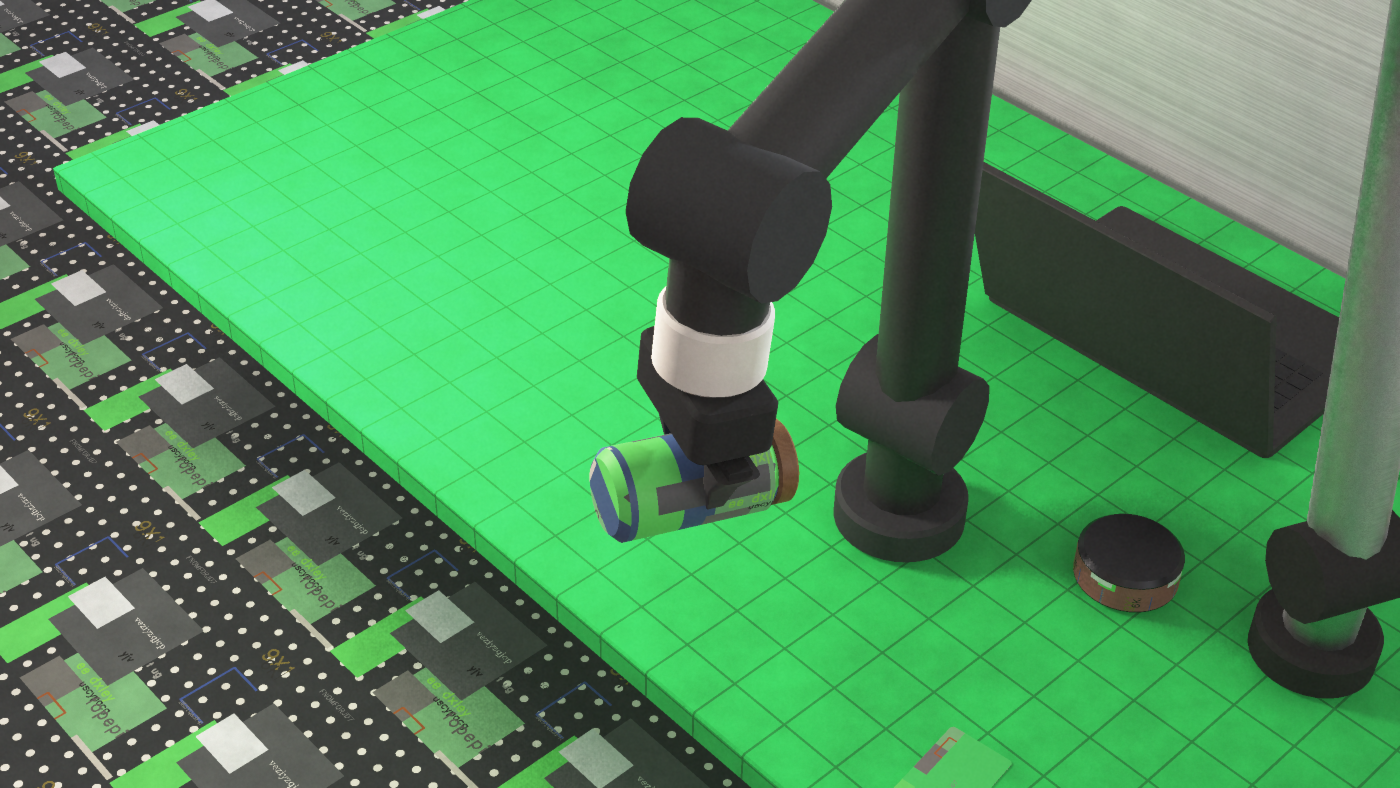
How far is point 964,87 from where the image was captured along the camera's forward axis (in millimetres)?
1286

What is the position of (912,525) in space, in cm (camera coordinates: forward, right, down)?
(154.3, 17.2, 10.6)

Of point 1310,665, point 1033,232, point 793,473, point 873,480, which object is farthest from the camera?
point 1033,232

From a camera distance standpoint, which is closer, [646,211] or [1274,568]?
[646,211]

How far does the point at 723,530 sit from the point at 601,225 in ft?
1.473

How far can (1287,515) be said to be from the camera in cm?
161.1

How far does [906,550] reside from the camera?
154.6 cm

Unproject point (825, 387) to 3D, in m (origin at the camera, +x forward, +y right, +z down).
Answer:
(1.727, 0.114, -0.006)

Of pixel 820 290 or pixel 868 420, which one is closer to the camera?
pixel 868 420

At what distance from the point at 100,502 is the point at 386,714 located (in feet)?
1.791

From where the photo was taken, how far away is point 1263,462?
166.1 cm

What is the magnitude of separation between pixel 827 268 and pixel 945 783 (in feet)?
2.063

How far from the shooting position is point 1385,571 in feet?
4.576

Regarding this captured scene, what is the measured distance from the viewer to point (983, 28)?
1.261 meters

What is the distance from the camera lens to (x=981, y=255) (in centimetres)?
177.5

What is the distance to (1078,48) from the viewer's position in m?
2.057

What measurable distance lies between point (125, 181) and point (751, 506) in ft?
3.212
